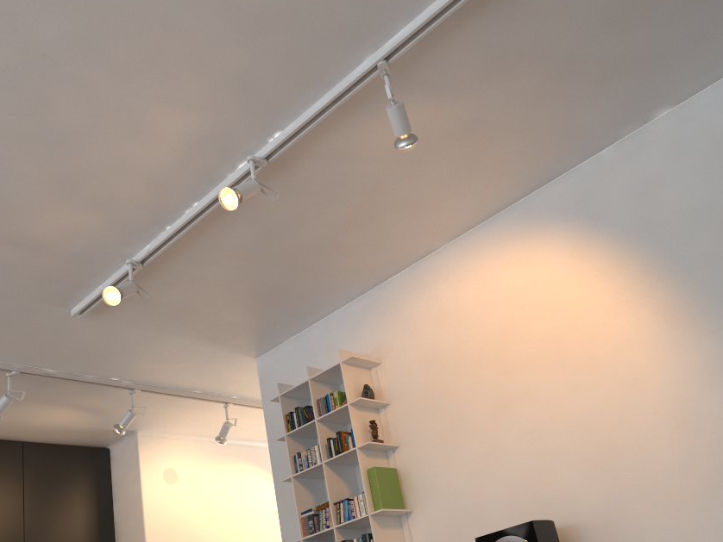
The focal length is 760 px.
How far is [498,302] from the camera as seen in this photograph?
355cm

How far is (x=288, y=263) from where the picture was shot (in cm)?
372

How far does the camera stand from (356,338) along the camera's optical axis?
4.12 m

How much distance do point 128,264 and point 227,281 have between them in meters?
0.53

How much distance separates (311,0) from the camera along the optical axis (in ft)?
7.85

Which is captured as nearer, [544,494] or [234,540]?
[544,494]

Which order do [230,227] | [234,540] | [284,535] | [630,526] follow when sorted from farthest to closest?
[234,540], [284,535], [230,227], [630,526]

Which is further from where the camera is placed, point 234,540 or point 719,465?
point 234,540

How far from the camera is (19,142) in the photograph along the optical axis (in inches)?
105

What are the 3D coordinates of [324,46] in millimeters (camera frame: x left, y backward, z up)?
(119, -2564, 722)

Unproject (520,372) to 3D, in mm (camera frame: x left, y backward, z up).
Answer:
(-710, -3375, -453)

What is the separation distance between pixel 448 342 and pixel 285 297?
2.99ft

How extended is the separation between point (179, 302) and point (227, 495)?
94.3 inches

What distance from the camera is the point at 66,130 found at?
2670mm

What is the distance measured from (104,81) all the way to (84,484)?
3.67 meters

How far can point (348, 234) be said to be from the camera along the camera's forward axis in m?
3.60

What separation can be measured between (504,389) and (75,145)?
2030 mm

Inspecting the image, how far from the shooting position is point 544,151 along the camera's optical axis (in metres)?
3.31

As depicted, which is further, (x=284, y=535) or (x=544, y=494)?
(x=284, y=535)

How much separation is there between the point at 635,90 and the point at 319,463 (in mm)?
2233

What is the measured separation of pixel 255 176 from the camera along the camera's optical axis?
2891 millimetres

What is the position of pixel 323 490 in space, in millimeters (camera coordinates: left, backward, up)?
(206, -3989, -1175)

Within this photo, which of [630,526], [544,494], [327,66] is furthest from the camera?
[544,494]
